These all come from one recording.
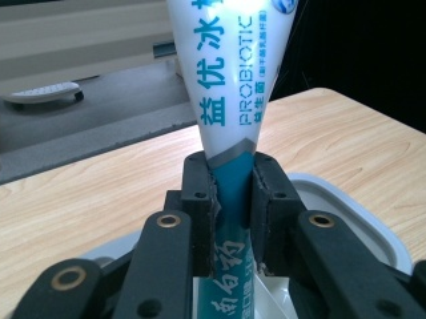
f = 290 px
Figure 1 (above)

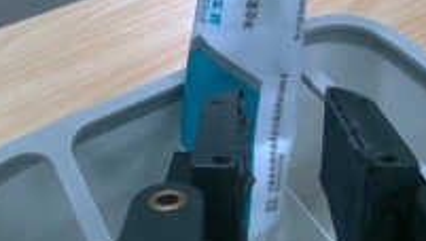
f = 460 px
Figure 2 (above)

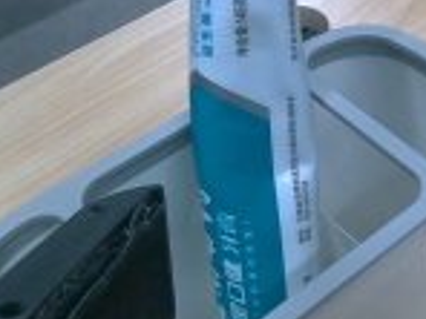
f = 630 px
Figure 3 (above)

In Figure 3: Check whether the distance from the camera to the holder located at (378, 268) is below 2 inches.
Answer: no
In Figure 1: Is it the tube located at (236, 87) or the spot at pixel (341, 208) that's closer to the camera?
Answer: the tube located at (236, 87)
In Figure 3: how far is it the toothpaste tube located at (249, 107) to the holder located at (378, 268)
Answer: approximately 2.1 inches
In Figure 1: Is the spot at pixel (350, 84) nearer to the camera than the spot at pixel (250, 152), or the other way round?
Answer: the spot at pixel (250, 152)
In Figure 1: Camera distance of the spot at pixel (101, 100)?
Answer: approximately 67.0 inches
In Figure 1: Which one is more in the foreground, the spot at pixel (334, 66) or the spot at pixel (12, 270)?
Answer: the spot at pixel (12, 270)
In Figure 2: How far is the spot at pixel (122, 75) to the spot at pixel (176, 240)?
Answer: approximately 10.1 inches
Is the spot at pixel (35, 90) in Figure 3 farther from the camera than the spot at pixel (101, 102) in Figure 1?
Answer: no
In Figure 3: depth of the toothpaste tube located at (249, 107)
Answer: approximately 6.6 inches
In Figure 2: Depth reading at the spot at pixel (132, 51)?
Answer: approximately 12.8 inches
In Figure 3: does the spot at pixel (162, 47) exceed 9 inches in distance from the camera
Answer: yes
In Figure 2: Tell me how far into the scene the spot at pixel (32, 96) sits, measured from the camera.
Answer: approximately 11.8 inches
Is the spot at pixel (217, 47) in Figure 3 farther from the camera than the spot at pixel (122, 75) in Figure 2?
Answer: no
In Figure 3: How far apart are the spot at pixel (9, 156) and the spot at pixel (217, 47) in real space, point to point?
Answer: approximately 9.3 inches
